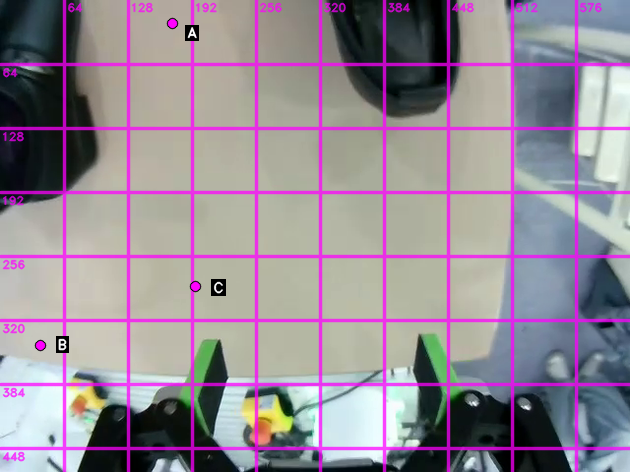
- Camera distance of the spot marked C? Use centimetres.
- 35.5 cm
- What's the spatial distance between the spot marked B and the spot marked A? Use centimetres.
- 55.5 cm
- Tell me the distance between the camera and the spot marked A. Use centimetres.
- 22.5 cm
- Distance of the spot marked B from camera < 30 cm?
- no
